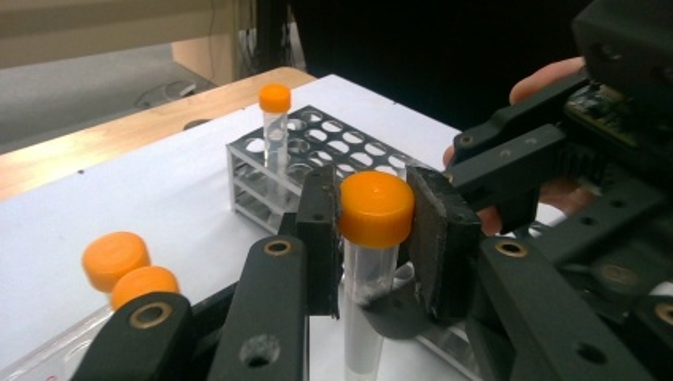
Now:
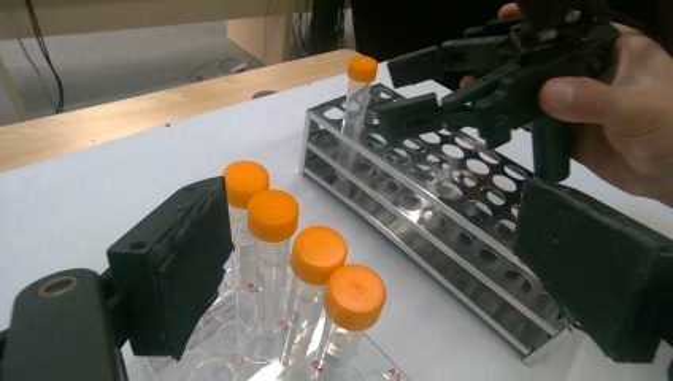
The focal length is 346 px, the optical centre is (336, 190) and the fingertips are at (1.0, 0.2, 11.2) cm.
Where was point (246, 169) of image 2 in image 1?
[116, 245]
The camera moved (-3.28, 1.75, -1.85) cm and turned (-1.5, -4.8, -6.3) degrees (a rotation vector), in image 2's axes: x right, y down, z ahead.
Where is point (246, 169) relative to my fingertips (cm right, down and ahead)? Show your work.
Match in image 1: (116, 245)
Lens distortion: small
With the camera's turn undone = (116, 245) rotated by (1.5, 4.8, 6.3) degrees = (151, 212)
Parallax in x = 151 - 246 = -95 px
Pixels from centre = 151 - 336 = -185 px
Depth = (focal length · move right - pixels from centre · move ahead) / parallax = (346 · (-3.28) - (-185) · (-1.85)) / (-95) = (-1134.88 - 342.25) / (-95) = -1477.13 / (-95) = 15.5 cm
Right of the camera = (x - centre x) · depth / focal length = (246 - 336) · 15.5 / 346 = -4.0 cm
Down from the camera = (y - centre y) · depth / focal length = (169 - 190) · 15.5 / 346 = -0.9 cm
From the fingertips = (right, down, depth) - fingertips = (-4.0, -0.9, 15.5) - (1.0, 0.2, 11.2) = (-5.0, -1.1, 4.3) cm
Between the fingers? no
